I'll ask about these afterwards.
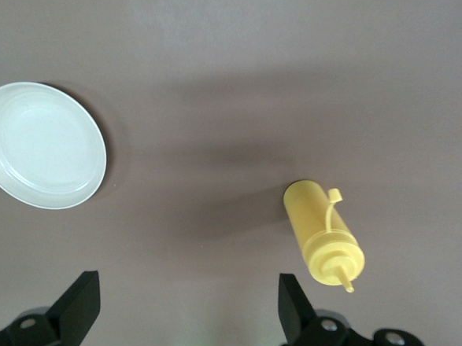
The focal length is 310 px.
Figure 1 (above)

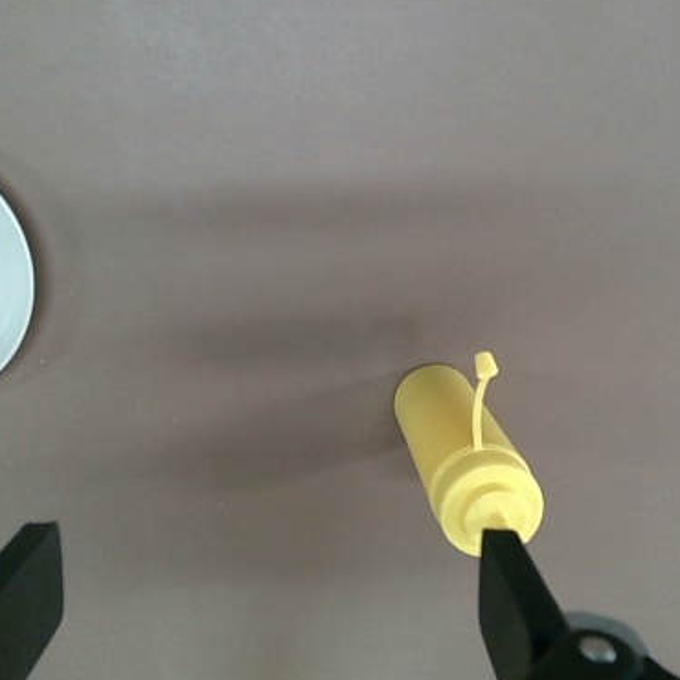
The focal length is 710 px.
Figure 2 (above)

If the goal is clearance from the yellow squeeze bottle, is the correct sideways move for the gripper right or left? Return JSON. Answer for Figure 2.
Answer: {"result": "left"}
